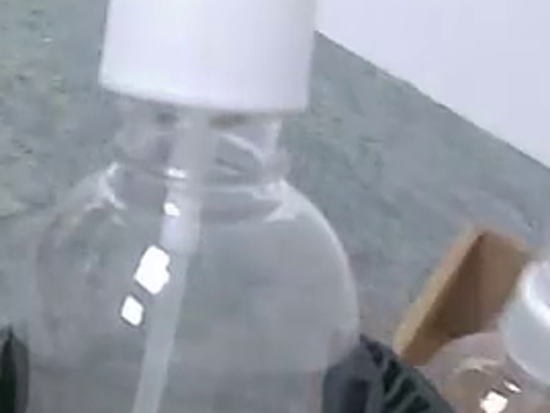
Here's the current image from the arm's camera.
1. I want to know how far the surface at [461, 174] is from the camera. Answer in cm. Round it. Return JSON.
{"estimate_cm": 44}
2. How far away does the surface at [117, 340] sit from the point where this was shot? Answer in cm. Round it. Return JSON.
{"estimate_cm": 11}
3. For this image, determine the depth of the surface at [319, 334]. Answer in cm. Round it. Return JSON.
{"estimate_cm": 12}
4. Of the surface at [9, 178] and the surface at [332, 411], which sits deeper in the scene? Return JSON.
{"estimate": "surface at [9, 178]"}
5. Checking: how far is the surface at [414, 385] from my camera right now? Answer in cm. Round it. Return JSON.
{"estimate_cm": 11}
6. So how far away from us is the surface at [234, 191] in this picture? Answer in cm. Round it. Return JSON.
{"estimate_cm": 11}
